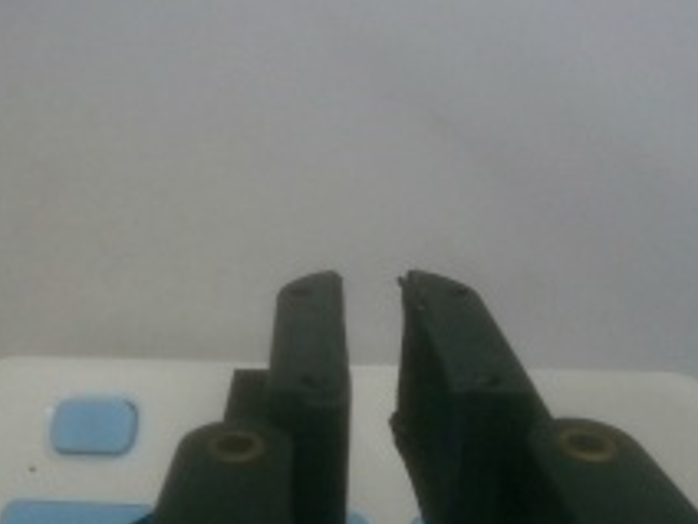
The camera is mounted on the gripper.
What's the distance between pixel (179, 242) and the strip seen at (24, 390)? Reply in plain English. Answer: Around 6.2 centimetres.
Does the strip seen at (24, 390) or pixel (558, 140) sit farther from the camera? Reply in plain English. Answer: Pixel (558, 140), I'd say.
Check whether the distance from the camera to pixel (153, 298) is below 40 centimetres. Answer yes or no. Answer: yes
hey which is further back, pixel (258, 18) or pixel (212, 390)
Reply in plain English. Answer: Pixel (258, 18) is the farther one.
